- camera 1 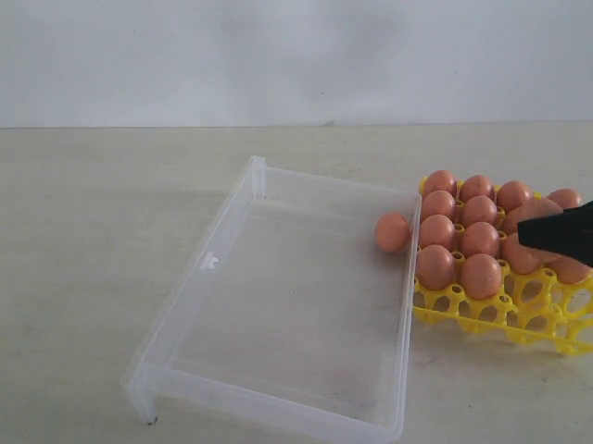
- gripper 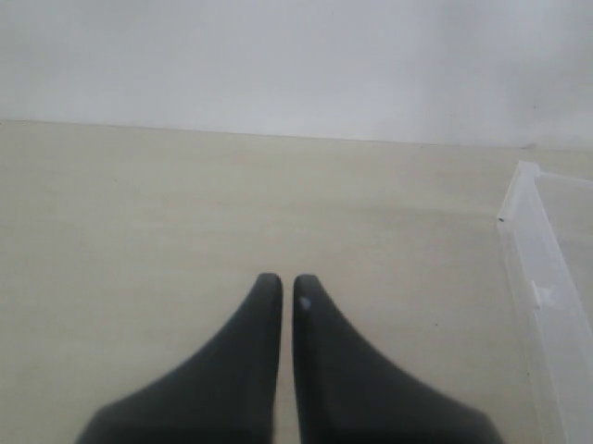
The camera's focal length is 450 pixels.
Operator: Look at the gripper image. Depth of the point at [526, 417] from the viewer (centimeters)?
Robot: It's 27.8 cm away.
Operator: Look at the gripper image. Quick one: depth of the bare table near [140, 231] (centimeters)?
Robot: I'd say 41.1 cm.
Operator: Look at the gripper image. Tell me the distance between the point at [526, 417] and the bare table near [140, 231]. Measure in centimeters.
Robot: Straight line: 32.5 cm.
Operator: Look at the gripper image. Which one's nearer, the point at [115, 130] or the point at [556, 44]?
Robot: Going with the point at [556, 44].
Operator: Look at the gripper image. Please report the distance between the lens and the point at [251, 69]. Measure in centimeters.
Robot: Somewhere near 51.2 cm.
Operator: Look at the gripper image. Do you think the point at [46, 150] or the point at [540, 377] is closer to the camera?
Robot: Should be the point at [540, 377].
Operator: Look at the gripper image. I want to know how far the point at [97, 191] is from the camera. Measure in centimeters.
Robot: Maybe 46.3 cm.
